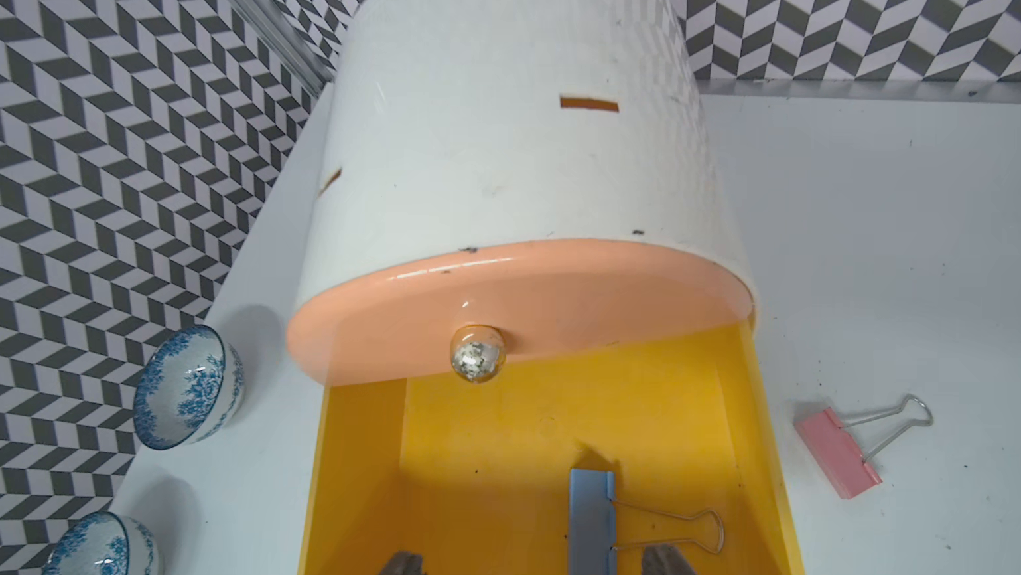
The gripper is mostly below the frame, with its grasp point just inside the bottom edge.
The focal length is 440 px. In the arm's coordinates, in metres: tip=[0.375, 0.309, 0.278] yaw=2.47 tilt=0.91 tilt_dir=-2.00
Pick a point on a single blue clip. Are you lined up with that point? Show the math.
Single blue clip: pixel (592, 524)
Where the gripper would land if lowered vertically: (598, 536)
Offset right in the image ≈ -0.003 m
Offset up in the image ≈ 0.005 m
Image right, in the arm's axes = (cos(yaw), sin(yaw)) = (cos(2.47), sin(2.47)) = (-0.783, 0.622)
Image up, in the arm's axes = (-sin(yaw), cos(yaw)) = (-0.622, -0.783)
Move = offset right * image right + offset up * image up = -0.003 * (-0.783, 0.622) + 0.005 * (-0.622, -0.783) = (-0.001, -0.006) m
Goal = tip + move = (0.375, 0.309) + (-0.001, -0.006) = (0.374, 0.303) m
Length of the move = sqrt((-0.001)^2 + (-0.006)^2) = 0.006 m
Lined up (within 0.02 m)? 0.006 < 0.02, so yes
